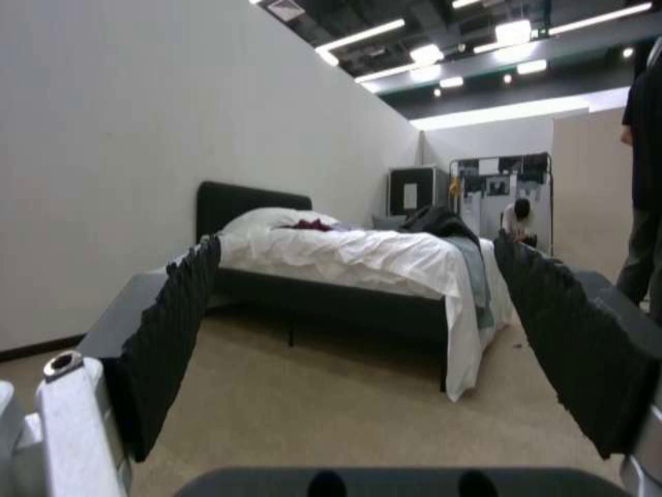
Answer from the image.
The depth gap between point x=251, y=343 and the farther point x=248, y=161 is 1.0 metres.
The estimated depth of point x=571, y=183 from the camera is 4.6 metres.
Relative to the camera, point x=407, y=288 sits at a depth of 1.7 metres.
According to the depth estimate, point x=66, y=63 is 2.0 metres from the camera.
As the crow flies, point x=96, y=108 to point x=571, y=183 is 5.4 metres.
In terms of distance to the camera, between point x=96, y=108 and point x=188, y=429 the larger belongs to point x=96, y=108.
